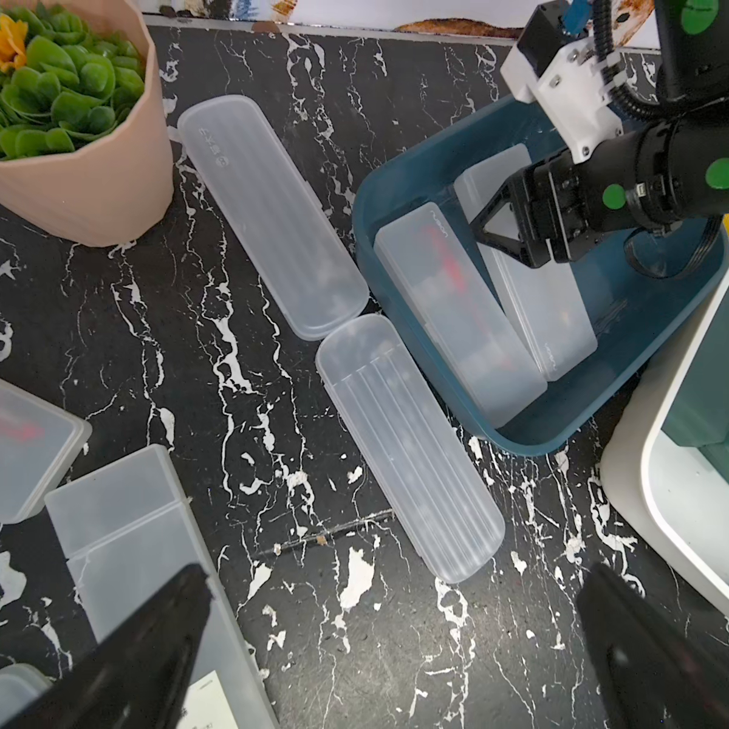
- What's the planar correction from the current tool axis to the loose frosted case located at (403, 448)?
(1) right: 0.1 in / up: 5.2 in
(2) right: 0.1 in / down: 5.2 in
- (2) right: 0.1 in / down: 5.2 in
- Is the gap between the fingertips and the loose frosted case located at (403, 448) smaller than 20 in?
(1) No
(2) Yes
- (2) Yes
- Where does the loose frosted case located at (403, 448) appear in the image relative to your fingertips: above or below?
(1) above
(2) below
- (1) above
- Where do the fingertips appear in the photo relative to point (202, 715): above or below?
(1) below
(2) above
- (2) above
